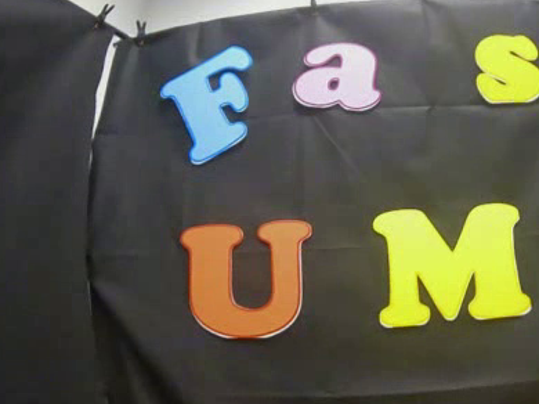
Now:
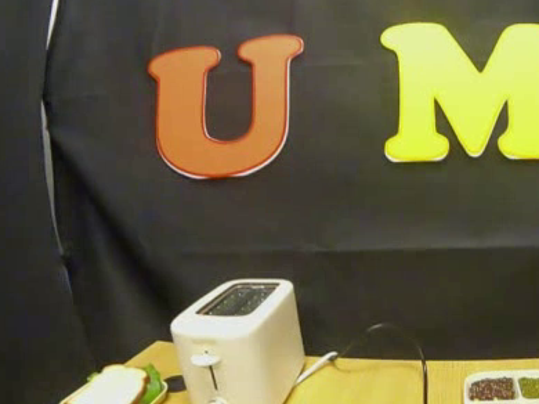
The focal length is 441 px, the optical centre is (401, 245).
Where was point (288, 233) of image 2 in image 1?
[304, 382]
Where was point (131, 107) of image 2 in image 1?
[166, 270]
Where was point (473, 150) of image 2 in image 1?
[449, 315]
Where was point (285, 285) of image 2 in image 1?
out of view
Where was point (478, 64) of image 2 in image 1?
[451, 244]
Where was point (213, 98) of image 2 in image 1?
[238, 272]
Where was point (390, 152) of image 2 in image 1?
[383, 320]
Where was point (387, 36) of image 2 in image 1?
[378, 223]
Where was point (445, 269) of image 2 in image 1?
out of view
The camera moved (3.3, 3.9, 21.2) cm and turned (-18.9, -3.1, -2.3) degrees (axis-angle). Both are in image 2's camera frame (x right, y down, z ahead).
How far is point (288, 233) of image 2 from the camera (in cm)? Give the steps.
In image 1: (304, 382)
Lens distortion: too large to triangulate
Depth by eye ≈ 74.0 cm
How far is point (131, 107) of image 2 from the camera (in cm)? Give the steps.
In image 1: (166, 270)
Lens distortion: too large to triangulate
Depth by eye ≈ 70.1 cm
